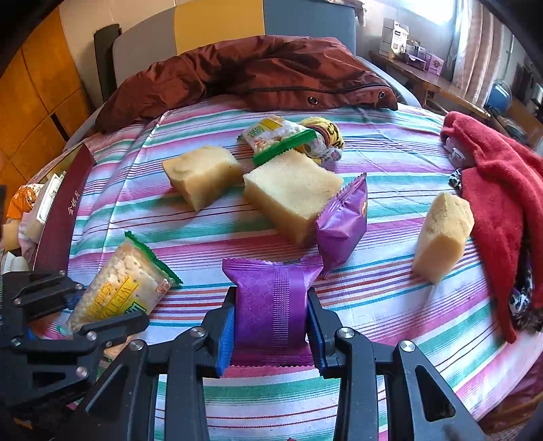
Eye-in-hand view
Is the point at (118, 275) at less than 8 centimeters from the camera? nope
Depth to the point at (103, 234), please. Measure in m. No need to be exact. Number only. 0.18
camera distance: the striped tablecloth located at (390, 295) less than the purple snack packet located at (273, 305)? nope
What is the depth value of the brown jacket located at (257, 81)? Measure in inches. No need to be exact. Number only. 10
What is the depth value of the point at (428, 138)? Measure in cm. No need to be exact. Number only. 26
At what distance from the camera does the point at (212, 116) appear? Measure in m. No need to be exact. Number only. 0.29
